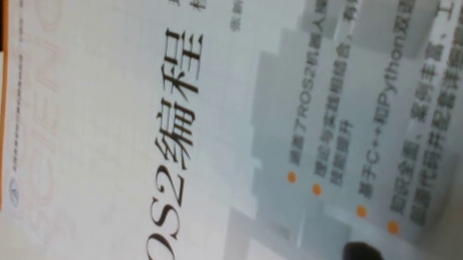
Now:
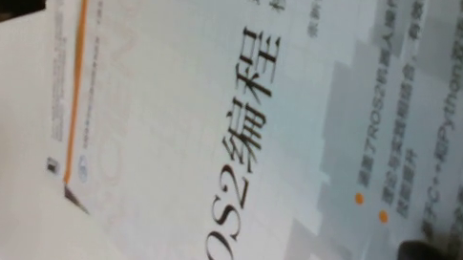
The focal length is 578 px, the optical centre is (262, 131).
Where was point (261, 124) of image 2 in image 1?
[190, 121]
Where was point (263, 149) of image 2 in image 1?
[195, 145]
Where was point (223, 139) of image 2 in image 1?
[156, 140]
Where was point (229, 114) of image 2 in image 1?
[159, 115]
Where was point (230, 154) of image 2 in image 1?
[163, 154]
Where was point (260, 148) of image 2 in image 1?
[192, 144]
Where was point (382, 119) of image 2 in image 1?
[312, 97]
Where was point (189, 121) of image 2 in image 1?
[123, 124]
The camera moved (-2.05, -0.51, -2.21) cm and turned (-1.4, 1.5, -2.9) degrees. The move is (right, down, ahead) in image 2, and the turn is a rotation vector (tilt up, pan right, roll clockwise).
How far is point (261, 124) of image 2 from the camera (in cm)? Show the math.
In image 1: (190, 121)
Lens distortion: small
With the camera's turn undone = (190, 121) rotated by (1.4, -1.5, 2.9) degrees = (175, 103)
Parallax in x = 175 − 261 = -86 px
Pixels from centre = 175 − 262 = -87 px
Depth = (focal length × move right − pixels from centre × move ahead) ÷ parallax = (578 × (-2.05) − (-87) × (-2.21)) ÷ (-86) = (-1184.9 − 192.27) ÷ (-86) = -1377.17 ÷ (-86) = 16.0 cm
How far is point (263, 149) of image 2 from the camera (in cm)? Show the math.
In image 1: (195, 145)
Lens distortion: small
With the camera's turn undone = (195, 145) rotated by (1.4, -1.5, 2.9) degrees = (179, 127)
Parallax in x = 179 − 263 = -84 px
Pixels from centre = 179 − 262 = -83 px
Depth = (focal length × move right − pixels from centre × move ahead) ÷ parallax = (578 × (-2.05) − (-83) × (-2.21)) ÷ (-84) = (-1184.9 − 183.43) ÷ (-84) = -1368.33 ÷ (-84) = 16.3 cm
